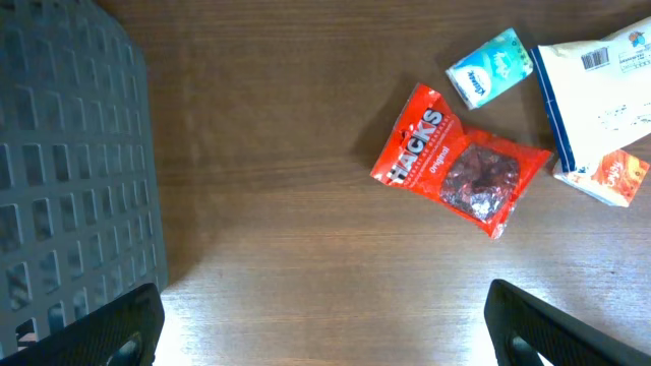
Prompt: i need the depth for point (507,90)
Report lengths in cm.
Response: From where the picture was taken, point (507,90) is about 37.6 centimetres away.

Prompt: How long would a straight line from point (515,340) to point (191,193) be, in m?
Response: The straight-line distance between point (515,340) and point (191,193) is 0.387 metres.

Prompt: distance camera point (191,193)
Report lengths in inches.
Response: The z-distance from the camera to point (191,193) is 15.9 inches.

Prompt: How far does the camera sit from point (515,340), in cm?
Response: The range from the camera to point (515,340) is 8.3 centimetres.

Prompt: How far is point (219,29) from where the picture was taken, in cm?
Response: The depth of point (219,29) is 38.4 centimetres.

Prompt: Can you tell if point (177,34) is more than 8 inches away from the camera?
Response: yes

